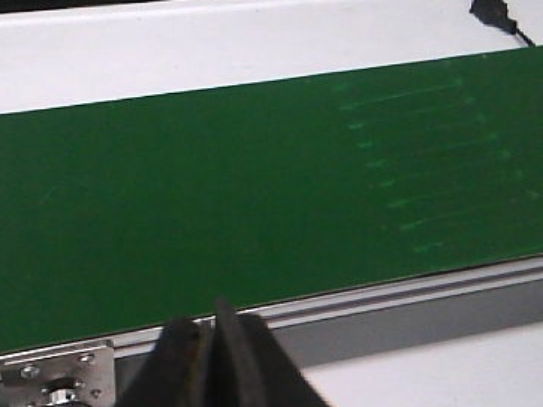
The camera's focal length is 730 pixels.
Query: Tell me the distance from the camera to point (38, 151). Tell me briefly.
Result: The depth is 383 millimetres.
Query: Is point (14, 87) less than 300 millimetres out from the lens? Yes or no?
Result: No
Query: Need depth of point (310, 406) from the camera. Tell me briefly.
Result: About 87 millimetres from the camera.
Query: Range to point (308, 361)? Tell me briefly.
Result: About 394 millimetres from the camera.
Query: please estimate depth for point (416, 127)
Tell me briefly.
Result: It's 423 millimetres away.
Query: Compute the depth of point (54, 86) in camera coordinates. Tell me briefly.
Result: It's about 512 millimetres away.
